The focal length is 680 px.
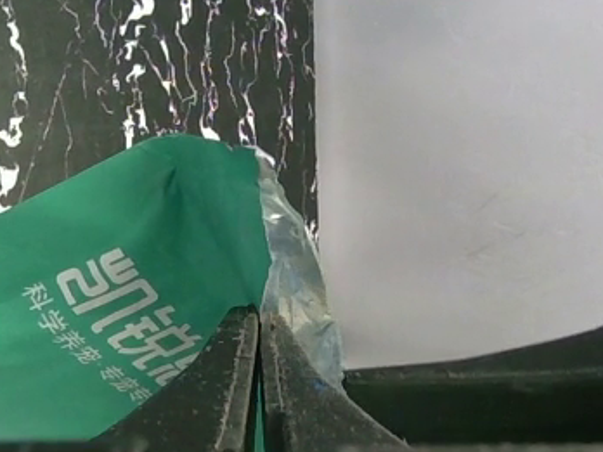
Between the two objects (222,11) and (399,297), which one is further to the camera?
(399,297)

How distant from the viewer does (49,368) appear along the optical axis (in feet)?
0.555

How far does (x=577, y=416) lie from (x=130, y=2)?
49.5 cm

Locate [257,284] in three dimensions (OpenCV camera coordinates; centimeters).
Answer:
(-0.9, 1.2, 14.3)

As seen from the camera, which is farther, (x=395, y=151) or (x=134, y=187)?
(x=395, y=151)

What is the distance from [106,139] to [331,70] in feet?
1.077

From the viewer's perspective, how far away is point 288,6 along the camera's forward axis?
735 millimetres

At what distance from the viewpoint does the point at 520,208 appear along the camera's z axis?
676mm

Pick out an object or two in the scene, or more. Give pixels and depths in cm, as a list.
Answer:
- bag (54,302): 16.2 cm

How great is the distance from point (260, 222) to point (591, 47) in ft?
1.918

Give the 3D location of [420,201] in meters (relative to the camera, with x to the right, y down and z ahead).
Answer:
(0.126, -0.025, 0.737)

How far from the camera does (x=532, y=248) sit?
0.673 metres

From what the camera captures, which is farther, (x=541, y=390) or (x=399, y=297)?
(x=399, y=297)

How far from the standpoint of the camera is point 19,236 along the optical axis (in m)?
0.161

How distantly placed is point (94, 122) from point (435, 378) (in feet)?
1.392

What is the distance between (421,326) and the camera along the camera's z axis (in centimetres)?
74.9

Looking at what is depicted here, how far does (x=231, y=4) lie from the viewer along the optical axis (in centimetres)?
65.9

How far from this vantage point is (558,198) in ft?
2.147
